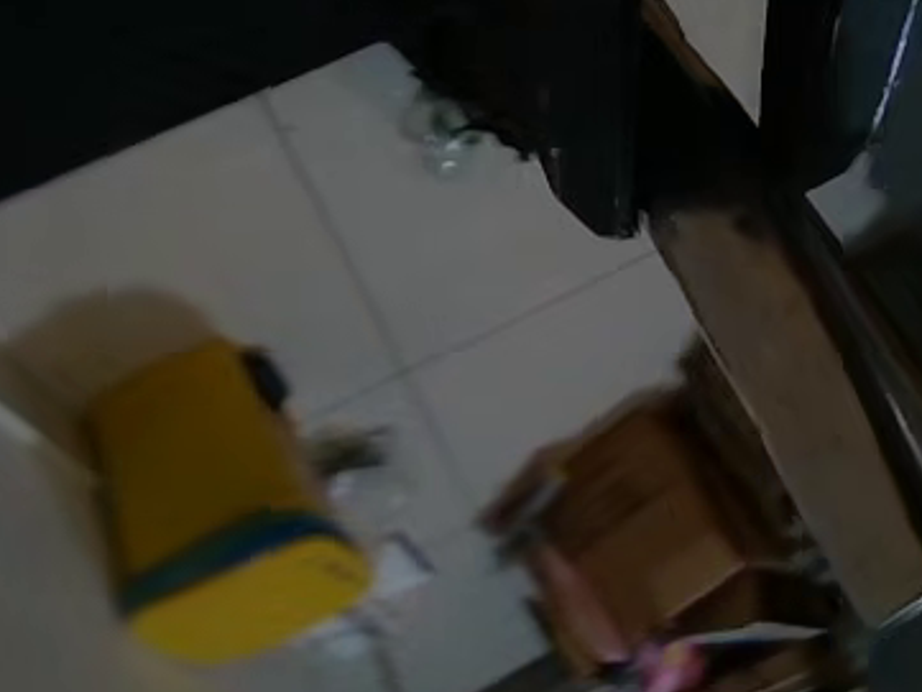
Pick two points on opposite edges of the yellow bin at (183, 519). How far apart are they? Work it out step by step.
True span ≈ 19.3 cm
Edges: (112, 555), (302, 460)
Apparent span = sqrt((302 - 112)^2 + (555 - 460)^2) = 212 px
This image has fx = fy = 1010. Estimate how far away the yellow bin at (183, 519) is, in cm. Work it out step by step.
Distance = focal length * true span / apparent span = 1010 * 19.3 / 212 = 91.9 cm
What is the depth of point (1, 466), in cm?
84.5
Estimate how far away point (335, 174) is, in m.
0.962
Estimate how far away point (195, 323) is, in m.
1.014
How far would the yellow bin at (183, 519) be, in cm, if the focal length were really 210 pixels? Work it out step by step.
Distance = focal length * true span / apparent span = 210 * 19.3 / 212 = 19.1 cm
